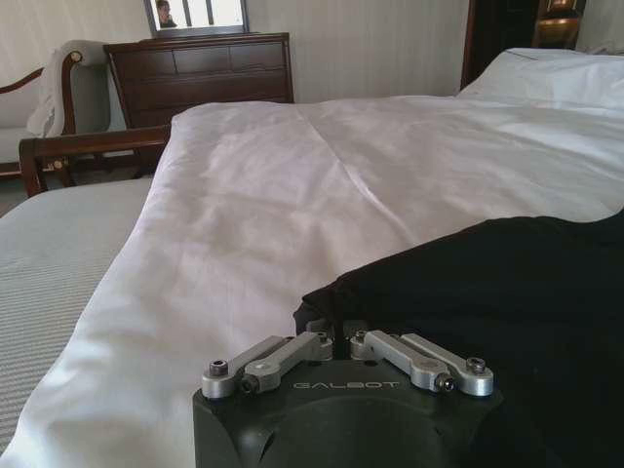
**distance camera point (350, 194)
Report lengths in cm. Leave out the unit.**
48.0

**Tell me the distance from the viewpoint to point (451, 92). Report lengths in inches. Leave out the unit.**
133.8

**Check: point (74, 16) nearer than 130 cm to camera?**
No

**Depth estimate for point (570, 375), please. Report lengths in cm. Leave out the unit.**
21.6

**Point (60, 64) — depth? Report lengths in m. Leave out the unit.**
2.118

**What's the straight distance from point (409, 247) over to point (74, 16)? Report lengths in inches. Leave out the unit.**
128.0

